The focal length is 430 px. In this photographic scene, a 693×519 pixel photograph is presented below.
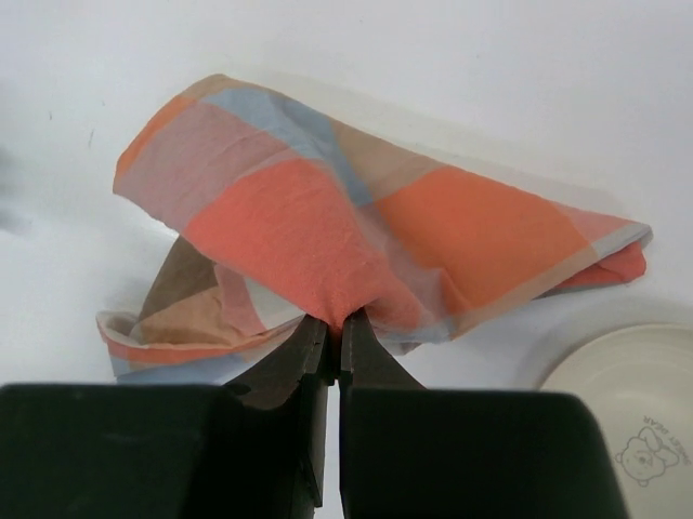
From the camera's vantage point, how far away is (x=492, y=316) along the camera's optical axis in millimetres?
283

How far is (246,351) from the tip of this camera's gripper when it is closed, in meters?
0.186

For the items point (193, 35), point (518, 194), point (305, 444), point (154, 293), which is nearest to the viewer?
point (305, 444)

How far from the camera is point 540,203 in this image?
0.296 m

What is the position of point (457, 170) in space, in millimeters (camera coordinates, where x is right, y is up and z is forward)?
(76, 64, 318)

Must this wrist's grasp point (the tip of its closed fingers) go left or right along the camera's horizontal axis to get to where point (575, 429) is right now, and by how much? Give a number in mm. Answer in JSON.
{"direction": "right", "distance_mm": 22}

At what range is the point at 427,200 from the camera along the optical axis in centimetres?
31.1

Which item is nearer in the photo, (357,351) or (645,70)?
(357,351)

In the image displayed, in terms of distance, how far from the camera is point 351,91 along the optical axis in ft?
1.126

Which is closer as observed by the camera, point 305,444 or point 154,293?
point 305,444

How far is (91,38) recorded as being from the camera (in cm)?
37.3

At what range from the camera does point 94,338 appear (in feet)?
1.189

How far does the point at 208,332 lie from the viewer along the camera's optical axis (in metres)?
0.312

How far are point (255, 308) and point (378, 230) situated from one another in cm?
10.7

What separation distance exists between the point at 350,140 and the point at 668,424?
0.321 m

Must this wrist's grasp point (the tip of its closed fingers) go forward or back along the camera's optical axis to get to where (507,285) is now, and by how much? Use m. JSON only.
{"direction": "forward", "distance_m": 0.134}

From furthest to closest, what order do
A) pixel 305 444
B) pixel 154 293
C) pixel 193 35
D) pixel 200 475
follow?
1. pixel 193 35
2. pixel 154 293
3. pixel 305 444
4. pixel 200 475

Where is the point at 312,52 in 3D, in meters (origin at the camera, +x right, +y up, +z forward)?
(-0.036, 0.170, 0.351)

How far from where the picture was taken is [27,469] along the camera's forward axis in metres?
0.030

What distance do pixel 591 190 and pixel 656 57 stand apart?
0.114 metres

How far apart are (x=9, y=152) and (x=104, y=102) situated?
0.101 meters

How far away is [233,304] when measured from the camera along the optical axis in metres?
0.313

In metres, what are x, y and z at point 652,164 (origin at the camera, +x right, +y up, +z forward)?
(0.226, 0.070, 0.320)

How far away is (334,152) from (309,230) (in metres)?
0.177

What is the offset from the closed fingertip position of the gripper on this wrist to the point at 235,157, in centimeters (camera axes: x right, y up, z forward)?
(-5.8, 7.1, 7.4)

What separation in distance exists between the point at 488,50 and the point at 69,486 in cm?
37.7
